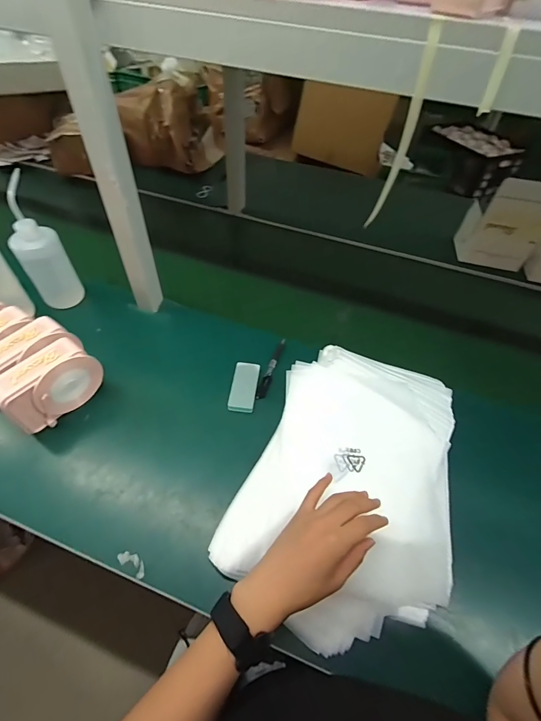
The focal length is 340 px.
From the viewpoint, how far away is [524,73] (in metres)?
0.539

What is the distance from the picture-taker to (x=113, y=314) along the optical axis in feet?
2.205

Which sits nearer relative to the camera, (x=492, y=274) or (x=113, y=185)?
(x=113, y=185)

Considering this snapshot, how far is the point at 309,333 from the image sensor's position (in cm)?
80.5

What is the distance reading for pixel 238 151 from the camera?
2.770 feet

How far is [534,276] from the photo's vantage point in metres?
0.867

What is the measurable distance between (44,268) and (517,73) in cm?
87.2

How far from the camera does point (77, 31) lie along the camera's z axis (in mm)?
374

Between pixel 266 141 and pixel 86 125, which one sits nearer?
pixel 86 125

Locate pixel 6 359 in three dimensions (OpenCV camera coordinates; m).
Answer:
(-0.376, -0.001, 0.481)

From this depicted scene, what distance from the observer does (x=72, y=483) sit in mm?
777

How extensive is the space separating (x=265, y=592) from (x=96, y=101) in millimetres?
585

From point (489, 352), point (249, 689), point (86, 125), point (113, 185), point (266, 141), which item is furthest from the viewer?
point (266, 141)

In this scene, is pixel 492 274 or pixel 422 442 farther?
pixel 492 274

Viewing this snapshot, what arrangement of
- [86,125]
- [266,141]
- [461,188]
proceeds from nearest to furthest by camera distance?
1. [86,125]
2. [266,141]
3. [461,188]

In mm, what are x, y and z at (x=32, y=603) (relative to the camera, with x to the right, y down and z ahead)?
(-707, 724, 999)

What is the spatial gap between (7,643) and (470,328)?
1.495 m

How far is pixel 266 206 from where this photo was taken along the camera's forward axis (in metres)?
1.278

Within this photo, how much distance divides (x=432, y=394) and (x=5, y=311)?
70.2 centimetres

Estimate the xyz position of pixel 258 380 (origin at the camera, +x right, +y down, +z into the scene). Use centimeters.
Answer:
(-2.1, 3.5, 58.3)

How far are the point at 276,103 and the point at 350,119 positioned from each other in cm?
47.2

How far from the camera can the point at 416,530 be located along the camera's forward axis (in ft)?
1.318

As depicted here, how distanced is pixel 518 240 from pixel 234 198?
2.303ft
